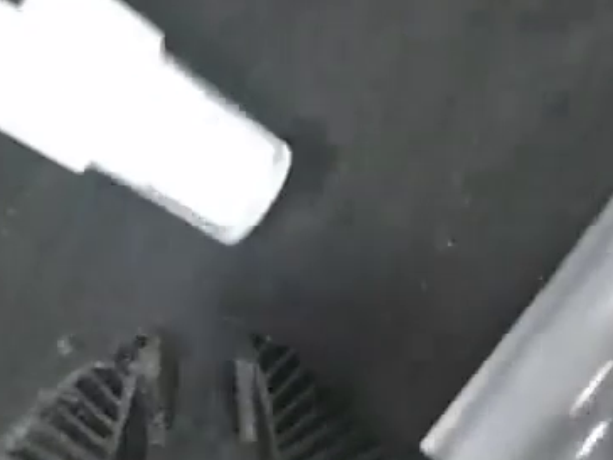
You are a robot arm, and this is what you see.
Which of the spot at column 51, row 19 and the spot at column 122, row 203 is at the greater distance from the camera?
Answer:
The spot at column 122, row 203.
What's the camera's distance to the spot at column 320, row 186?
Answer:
About 0.123 m.
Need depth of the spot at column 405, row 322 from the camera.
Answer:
About 0.133 m.
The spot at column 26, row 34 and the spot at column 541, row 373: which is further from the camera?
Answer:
The spot at column 541, row 373.
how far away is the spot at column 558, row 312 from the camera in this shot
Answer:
About 0.130 m.
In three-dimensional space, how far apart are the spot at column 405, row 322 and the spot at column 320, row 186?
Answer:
About 0.029 m.
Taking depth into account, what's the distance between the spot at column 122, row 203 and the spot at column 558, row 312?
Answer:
About 0.074 m.
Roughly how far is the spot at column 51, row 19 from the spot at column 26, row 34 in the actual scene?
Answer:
About 0.004 m.
